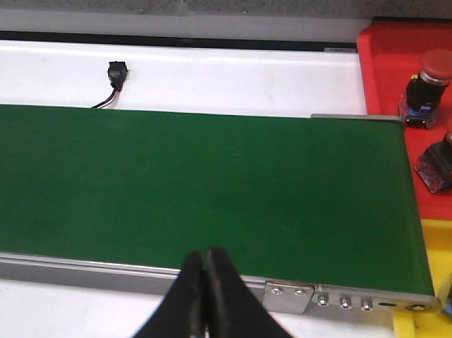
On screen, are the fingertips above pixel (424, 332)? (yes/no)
Yes.
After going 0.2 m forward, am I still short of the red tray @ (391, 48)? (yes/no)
Yes.
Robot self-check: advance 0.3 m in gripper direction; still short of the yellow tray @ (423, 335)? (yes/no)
No.
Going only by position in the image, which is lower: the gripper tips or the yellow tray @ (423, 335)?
The yellow tray @ (423, 335).
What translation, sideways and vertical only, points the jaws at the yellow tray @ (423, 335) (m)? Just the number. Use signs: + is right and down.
(+0.168, +0.150)
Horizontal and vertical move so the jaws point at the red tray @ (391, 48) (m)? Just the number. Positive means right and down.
(+0.220, -0.053)
